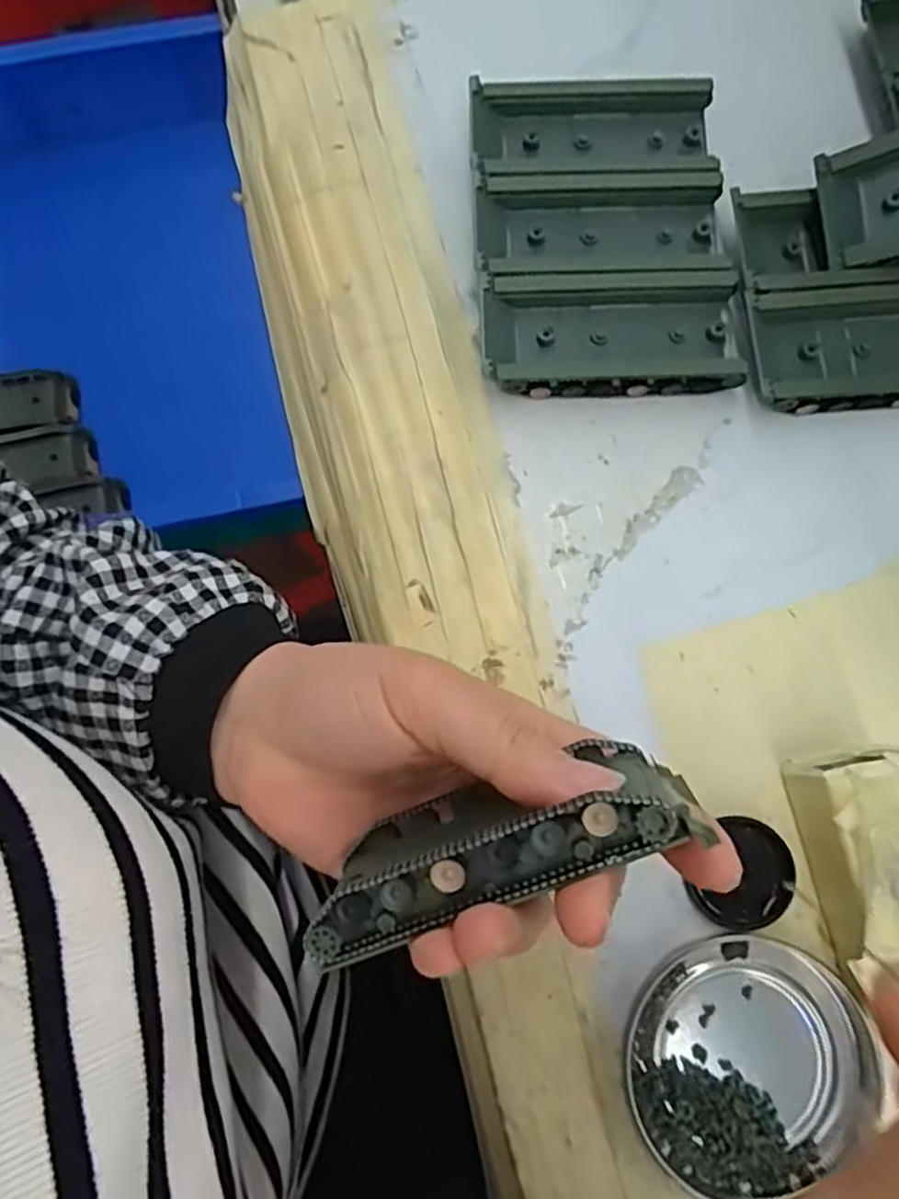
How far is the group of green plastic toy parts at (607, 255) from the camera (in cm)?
29.2
